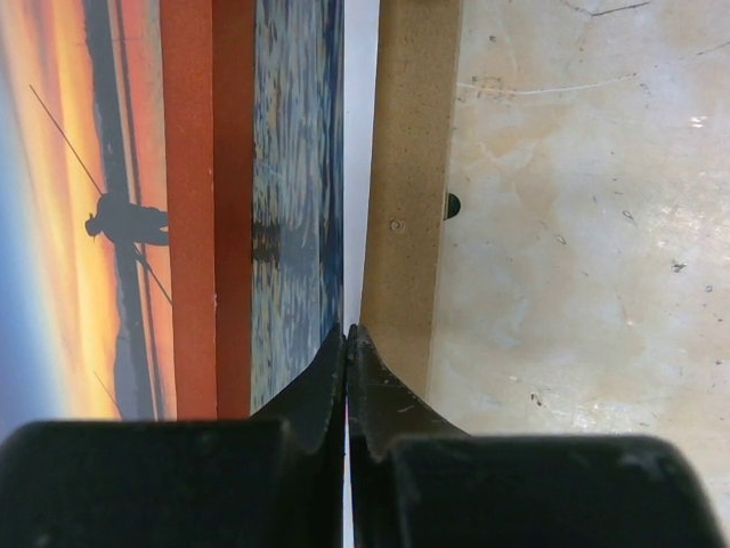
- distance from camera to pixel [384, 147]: 0.146 m.
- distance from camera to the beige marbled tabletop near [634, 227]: 0.130 m.
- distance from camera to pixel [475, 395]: 0.162 m.
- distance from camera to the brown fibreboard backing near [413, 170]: 0.146 m.
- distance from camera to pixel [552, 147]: 0.133 m.
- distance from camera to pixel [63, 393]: 0.256 m.
